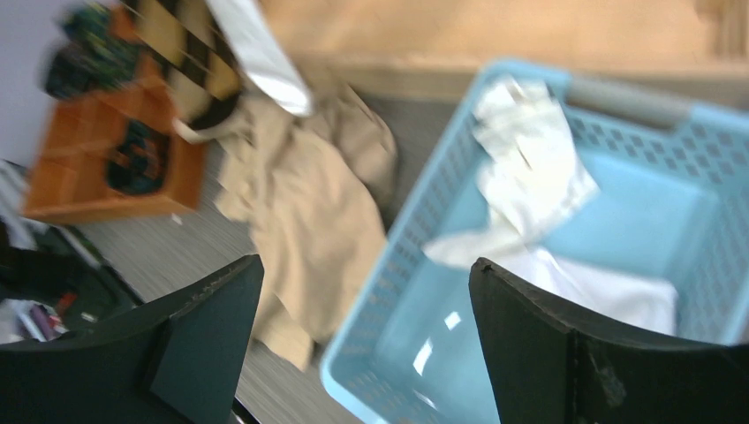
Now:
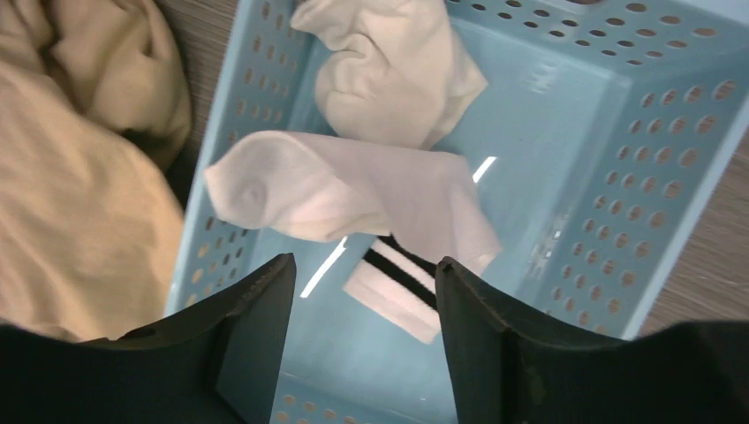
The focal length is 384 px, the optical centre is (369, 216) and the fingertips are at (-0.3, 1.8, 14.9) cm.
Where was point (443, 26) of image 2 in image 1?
[569, 144]
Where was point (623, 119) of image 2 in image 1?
[711, 225]
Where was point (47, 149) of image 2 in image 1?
[324, 183]
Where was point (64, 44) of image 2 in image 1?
[343, 139]
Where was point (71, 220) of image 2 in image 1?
[316, 227]
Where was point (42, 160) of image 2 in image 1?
[320, 187]
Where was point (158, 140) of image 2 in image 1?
[378, 195]
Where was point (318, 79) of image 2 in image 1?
[480, 173]
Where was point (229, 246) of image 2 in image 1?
[402, 274]
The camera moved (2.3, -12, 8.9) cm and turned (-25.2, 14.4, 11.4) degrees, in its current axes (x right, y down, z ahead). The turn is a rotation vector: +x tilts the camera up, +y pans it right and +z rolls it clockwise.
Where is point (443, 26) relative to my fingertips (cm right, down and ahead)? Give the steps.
Same point in image 1: (569, 144)
Lens distortion: small
Without the rotation = (569, 144) rotated by (25.2, -14.4, -11.4) degrees = (450, -79)
Shift in y = -79 - 26 = -105 px
Pixels from centre = -79 - 216 = -295 px
Depth = (focal length · move down - pixels from centre · move ahead) / shift = (384 · (-12) - (-295) · 8.9) / (-105) = (-4608 - (-2625.5)) / (-105) = -1982.5 / (-105) = 18.9 cm
Right of the camera ≈ 3.7 cm
Down from the camera ≈ -9.5 cm
Offset = (right, down, depth) - fingertips = (3.7, -9.5, 18.9) - (-0.3, 1.8, 14.9) = (4.0, -11.3, 4.0) cm
Would closing now pinch that exact spot? no
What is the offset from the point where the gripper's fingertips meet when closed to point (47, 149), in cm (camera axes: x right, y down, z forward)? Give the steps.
Same point in image 1: (324, 183)
Lens distortion: small
Without the rotation = (324, 183) rotated by (25.2, -14.4, -11.4) degrees = (178, 8)
Shift in y = 8 - 149 = -141 px
Pixels from centre = 8 - 216 = -208 px
Depth = (focal length · move down - pixels from centre · move ahead) / shift = (384 · (-12) - (-208) · 8.9) / (-141) = (-4608 - (-1851.2)) / (-141) = -2756.8 / (-141) = 19.6 cm
Right of the camera ≈ -16.7 cm
Down from the camera ≈ -3.5 cm
Offset = (right, down, depth) - fingertips = (-16.7, -3.5, 19.6) - (-0.3, 1.8, 14.9) = (-16.4, -5.3, 4.7) cm
Would closing now pinch that exact spot? no
